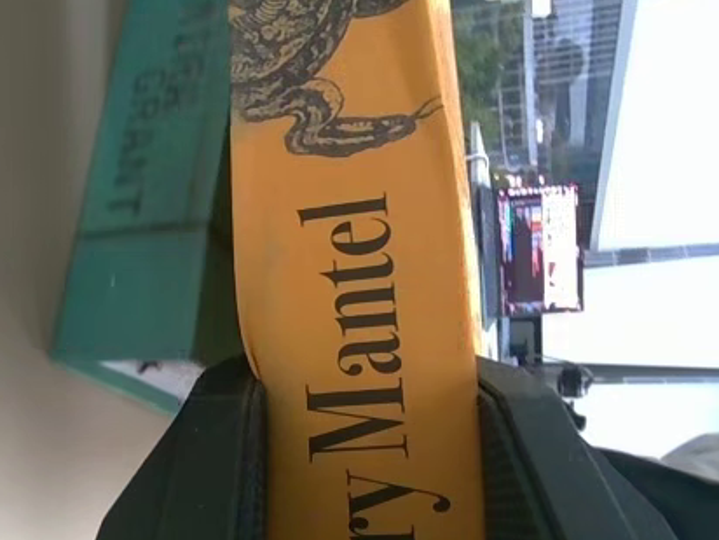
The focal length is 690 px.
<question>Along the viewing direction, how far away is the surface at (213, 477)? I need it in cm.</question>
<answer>6.6 cm</answer>
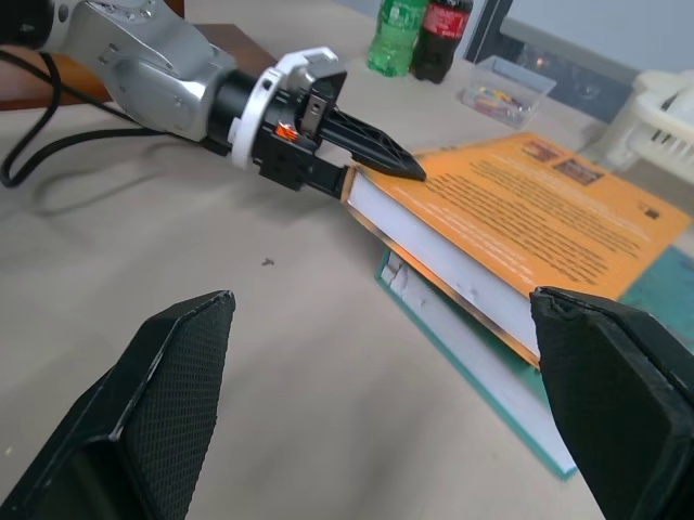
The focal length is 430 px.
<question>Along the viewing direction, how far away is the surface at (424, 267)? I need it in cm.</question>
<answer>25.4 cm</answer>
